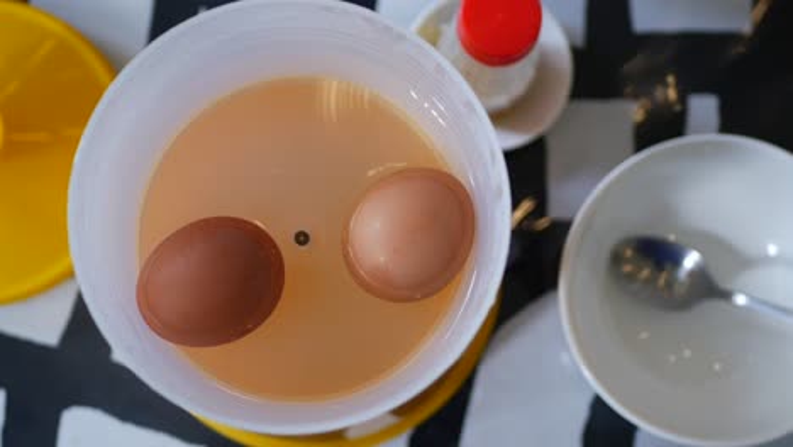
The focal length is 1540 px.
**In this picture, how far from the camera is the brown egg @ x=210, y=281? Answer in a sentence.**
The distance from the camera to the brown egg @ x=210, y=281 comes out to 557 millimeters.

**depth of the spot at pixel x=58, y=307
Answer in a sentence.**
The distance between the lens and the spot at pixel x=58, y=307 is 645 millimeters.

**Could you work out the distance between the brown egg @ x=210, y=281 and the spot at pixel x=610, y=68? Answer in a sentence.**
A string stretched from the brown egg @ x=210, y=281 to the spot at pixel x=610, y=68 would measure 202 millimeters.

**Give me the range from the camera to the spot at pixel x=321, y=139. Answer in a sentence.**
By my estimate, the spot at pixel x=321, y=139 is 621 millimeters from the camera.

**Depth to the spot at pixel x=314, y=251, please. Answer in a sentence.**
From where the picture was taken, the spot at pixel x=314, y=251 is about 610 millimeters away.

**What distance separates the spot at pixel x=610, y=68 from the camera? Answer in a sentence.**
The distance between the lens and the spot at pixel x=610, y=68 is 650 millimeters.

